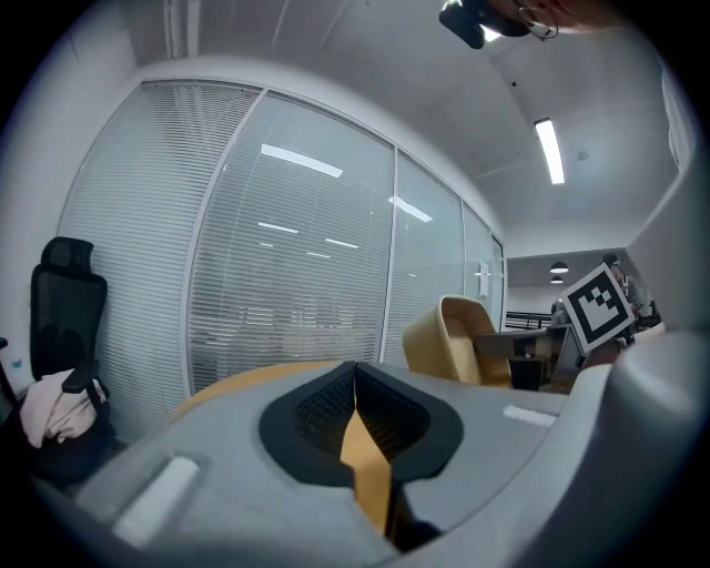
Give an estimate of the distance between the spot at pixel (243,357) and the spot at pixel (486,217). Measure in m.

Approx. 3.453 m

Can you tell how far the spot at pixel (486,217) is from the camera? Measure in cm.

Approx. 226.4 cm

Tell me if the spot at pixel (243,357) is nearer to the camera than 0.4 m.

No

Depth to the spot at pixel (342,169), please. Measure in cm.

Approx. 98.1 cm

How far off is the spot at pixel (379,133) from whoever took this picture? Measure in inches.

Approx. 44.7 in

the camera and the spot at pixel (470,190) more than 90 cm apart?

Yes

